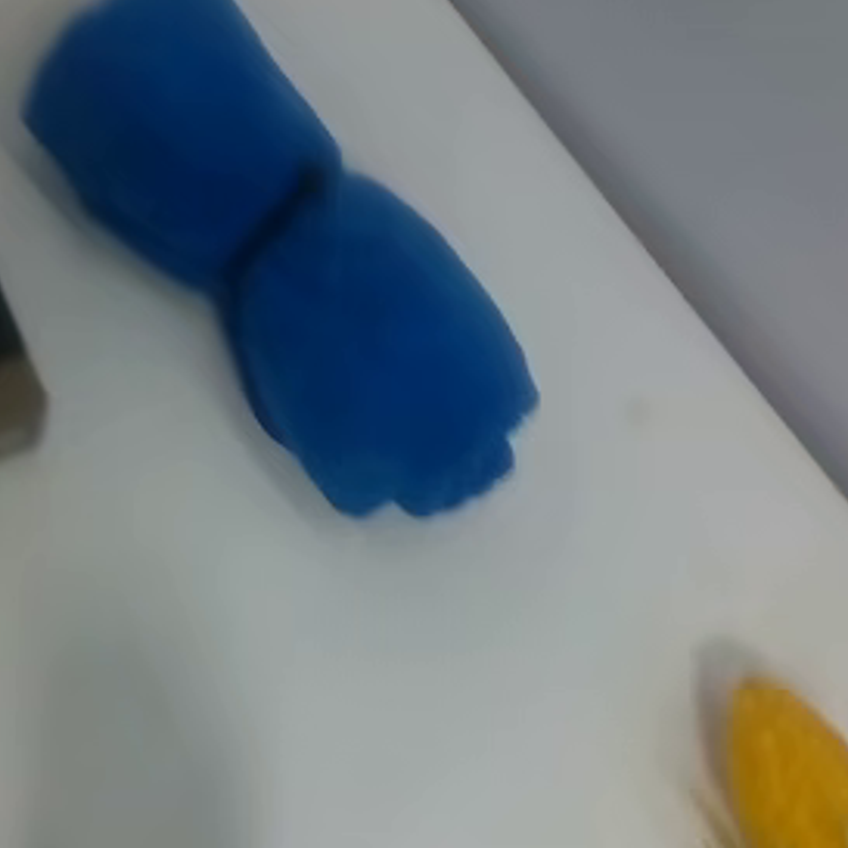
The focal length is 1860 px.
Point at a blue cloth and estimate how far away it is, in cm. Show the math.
Location: (377, 355)
Edges: (90, 9), (481, 488)
Span in pixels = √((481 - 90)² + (488 - 9)²) = 618 px
Physical span ≈ 16.3 cm
Depth = focal length · physical span / span in pixels = 1860 · 16.3 / 618 = 49.1 cm
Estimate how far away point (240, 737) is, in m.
0.503
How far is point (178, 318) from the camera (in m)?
0.535
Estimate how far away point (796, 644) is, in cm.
54.5
